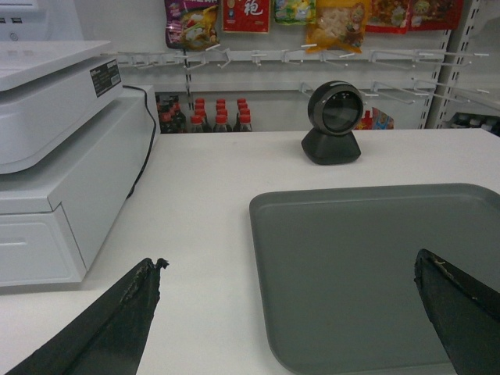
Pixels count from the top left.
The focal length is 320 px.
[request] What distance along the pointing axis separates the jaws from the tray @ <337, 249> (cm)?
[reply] The gripper's remaining advance to be level with the tray @ <337, 249> is 20.3 centimeters.
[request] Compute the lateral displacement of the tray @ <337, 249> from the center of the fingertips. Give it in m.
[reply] Lining my fingers up with the tray @ <337, 249> takes a sideways move of 0.087 meters to the right.
